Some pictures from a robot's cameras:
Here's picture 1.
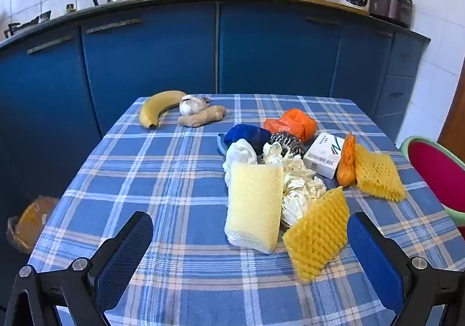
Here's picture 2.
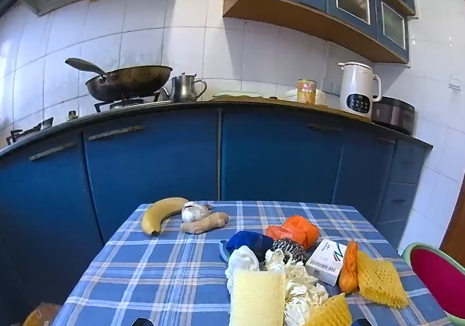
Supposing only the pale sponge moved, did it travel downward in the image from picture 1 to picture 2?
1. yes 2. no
1
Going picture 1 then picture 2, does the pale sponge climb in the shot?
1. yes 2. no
2
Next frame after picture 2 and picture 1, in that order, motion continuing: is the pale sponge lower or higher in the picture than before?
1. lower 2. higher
2
